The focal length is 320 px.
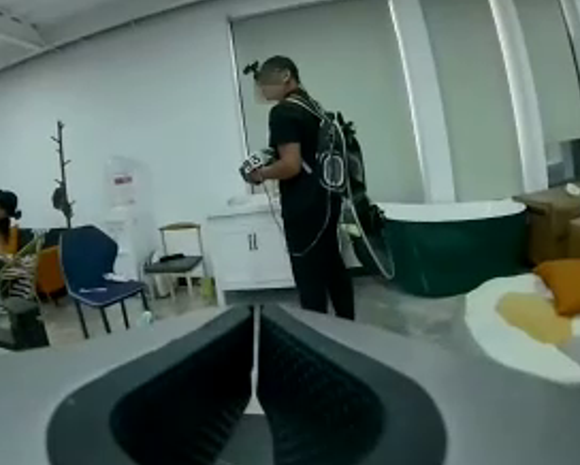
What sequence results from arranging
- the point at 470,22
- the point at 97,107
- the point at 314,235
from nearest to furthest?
1. the point at 314,235
2. the point at 470,22
3. the point at 97,107

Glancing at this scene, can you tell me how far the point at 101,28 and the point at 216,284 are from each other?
8.657 feet

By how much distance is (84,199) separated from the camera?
2.977 meters

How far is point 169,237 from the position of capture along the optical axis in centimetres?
258.8

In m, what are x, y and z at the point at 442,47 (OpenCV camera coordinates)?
(1.409, -1.554, 2.434)

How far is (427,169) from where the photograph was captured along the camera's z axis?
2577mm

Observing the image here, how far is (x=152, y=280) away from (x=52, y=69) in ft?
8.448

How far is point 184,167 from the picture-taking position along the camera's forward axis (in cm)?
283.8

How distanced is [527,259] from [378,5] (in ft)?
8.030

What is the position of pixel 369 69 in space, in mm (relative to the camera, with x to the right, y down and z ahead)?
(743, -1405, 2578)

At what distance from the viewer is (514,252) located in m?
2.119

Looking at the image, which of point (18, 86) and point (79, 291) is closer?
point (79, 291)

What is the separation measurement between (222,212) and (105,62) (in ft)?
6.781

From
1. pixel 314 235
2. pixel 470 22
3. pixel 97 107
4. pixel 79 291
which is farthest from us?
pixel 97 107

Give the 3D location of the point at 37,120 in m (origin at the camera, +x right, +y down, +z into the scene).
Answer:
(-2.831, -1.115, 2.817)

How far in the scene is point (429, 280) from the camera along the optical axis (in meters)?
2.250

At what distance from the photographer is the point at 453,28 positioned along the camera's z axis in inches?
93.74

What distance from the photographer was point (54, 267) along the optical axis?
256.9 centimetres

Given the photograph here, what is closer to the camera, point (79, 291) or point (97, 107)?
point (79, 291)

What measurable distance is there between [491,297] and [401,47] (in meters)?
2.079

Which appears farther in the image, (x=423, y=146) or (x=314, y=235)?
(x=423, y=146)

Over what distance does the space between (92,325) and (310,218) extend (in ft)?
6.258

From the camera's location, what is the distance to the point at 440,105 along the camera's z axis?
245.0 cm
